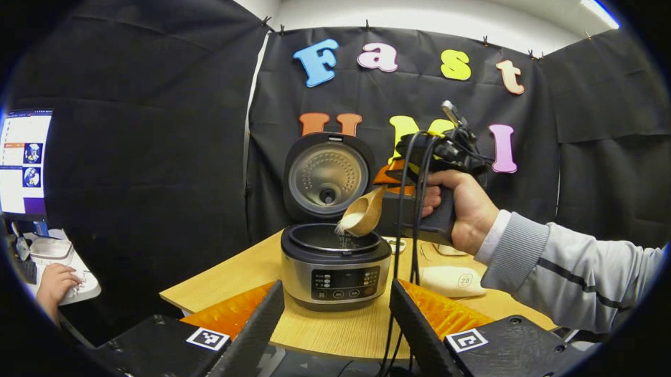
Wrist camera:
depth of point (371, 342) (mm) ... 299
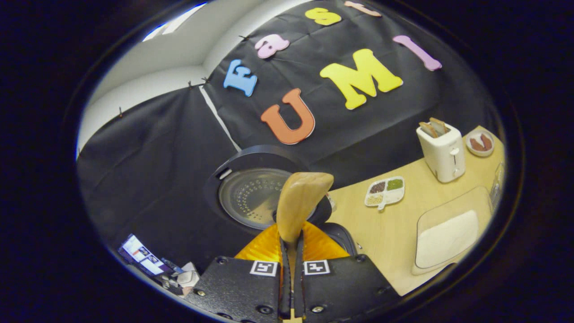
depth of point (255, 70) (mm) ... 752
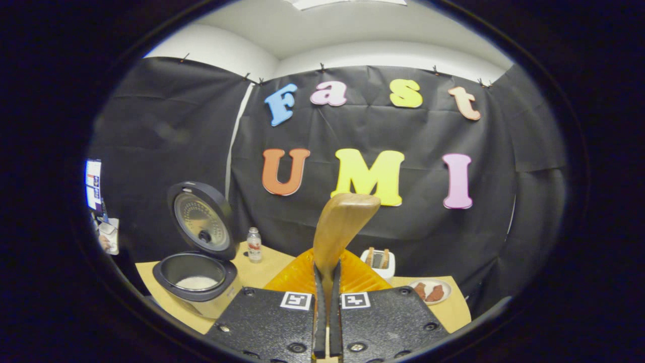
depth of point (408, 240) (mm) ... 678
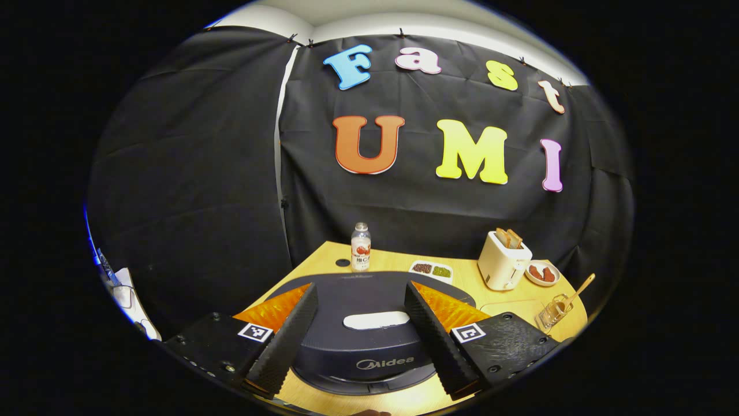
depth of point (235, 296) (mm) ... 672
